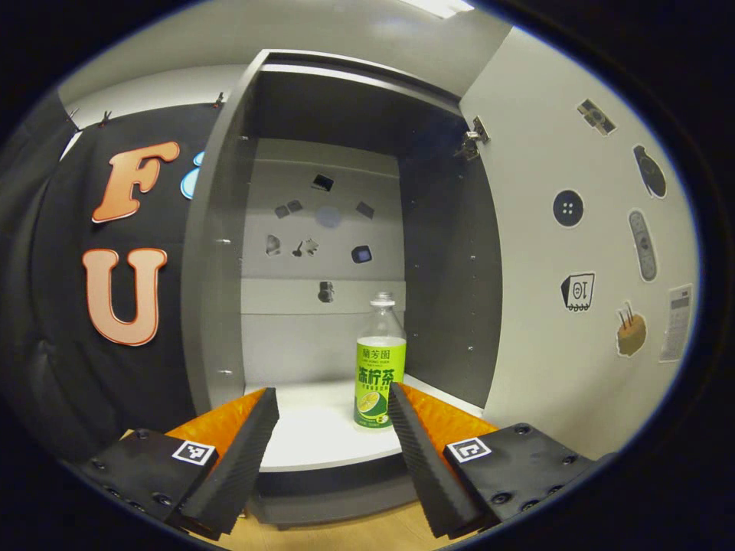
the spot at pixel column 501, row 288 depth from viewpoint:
30.7 cm
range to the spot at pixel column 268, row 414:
11.1 cm
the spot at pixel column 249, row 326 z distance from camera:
41.8 cm
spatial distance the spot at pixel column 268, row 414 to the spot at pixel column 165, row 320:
54.6 cm
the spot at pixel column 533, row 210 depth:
24.9 cm
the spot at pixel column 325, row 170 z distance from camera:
50.0 cm
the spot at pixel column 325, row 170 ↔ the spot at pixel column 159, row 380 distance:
75.4 cm
